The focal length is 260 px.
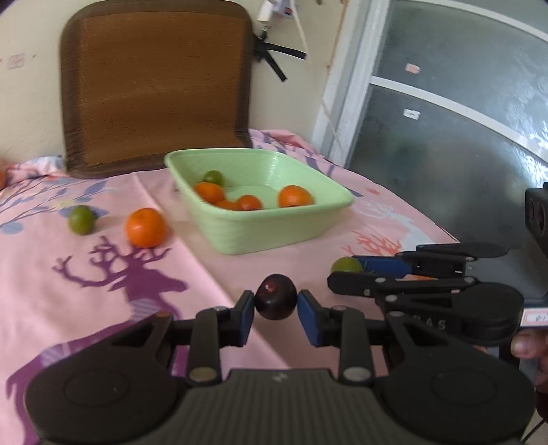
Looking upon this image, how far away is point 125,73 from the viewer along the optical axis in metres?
0.335

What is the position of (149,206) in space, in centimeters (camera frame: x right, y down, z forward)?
(-13.7, -1.9, 26.4)

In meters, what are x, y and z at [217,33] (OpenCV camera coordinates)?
(-0.108, -0.357, 0.389)

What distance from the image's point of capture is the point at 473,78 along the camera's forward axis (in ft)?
1.191

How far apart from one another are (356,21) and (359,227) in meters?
0.597

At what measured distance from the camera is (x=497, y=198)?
386mm

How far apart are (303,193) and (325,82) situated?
1.672 feet

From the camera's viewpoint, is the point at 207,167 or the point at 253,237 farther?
the point at 207,167

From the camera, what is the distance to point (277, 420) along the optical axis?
0.140ft

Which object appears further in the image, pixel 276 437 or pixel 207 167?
pixel 207 167

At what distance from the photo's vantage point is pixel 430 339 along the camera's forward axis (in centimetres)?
6.9

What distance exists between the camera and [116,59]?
0.311 metres

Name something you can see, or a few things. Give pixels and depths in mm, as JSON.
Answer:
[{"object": "basin", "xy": [239, 237], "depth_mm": 204}, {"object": "pink cloth", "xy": [99, 310], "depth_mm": 139}, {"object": "brown mat", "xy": [155, 83], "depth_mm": 377}, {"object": "plum", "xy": [276, 297], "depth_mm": 135}, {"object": "frosted door", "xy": [448, 118], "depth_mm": 436}]

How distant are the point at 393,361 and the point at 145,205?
0.898 ft

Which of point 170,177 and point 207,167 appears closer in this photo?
point 207,167

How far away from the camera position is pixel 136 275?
17.6 centimetres

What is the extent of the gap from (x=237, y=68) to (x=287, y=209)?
400mm

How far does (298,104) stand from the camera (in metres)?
0.627
